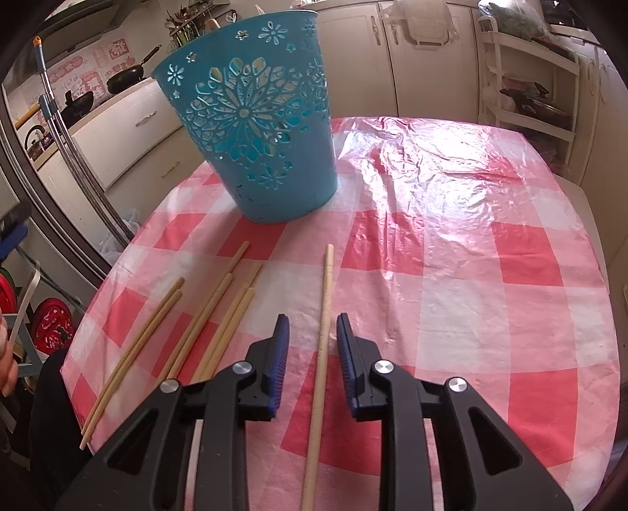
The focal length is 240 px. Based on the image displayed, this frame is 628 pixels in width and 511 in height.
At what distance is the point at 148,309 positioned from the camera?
6.96 inches

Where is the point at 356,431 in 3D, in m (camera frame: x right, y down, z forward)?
(0.020, 0.078, 0.092)

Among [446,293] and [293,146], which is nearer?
[446,293]

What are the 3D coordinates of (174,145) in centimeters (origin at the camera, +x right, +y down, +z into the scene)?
(-78.0, -65.3, 106.3)

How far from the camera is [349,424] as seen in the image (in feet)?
0.312

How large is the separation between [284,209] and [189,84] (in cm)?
12.3

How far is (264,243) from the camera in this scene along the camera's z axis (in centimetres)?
19.2

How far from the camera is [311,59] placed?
116 mm

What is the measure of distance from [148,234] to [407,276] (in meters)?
0.299

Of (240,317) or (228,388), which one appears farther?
(240,317)

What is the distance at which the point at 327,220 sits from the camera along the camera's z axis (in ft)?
0.624

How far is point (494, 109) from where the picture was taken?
0.520m

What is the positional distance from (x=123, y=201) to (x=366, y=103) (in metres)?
1.224

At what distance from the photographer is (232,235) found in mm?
210

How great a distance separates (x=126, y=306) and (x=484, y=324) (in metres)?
0.295

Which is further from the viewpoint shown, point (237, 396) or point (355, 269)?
point (355, 269)

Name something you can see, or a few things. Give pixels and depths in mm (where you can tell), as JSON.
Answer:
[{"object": "pink checked tablecloth", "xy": [451, 275], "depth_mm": 131}, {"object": "teal cut-out basket", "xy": [255, 129], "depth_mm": 134}, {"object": "white trolley rack", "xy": [537, 125]}, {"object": "single wooden chopstick", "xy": [322, 334], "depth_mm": 130}]

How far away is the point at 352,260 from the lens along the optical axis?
0.521 feet
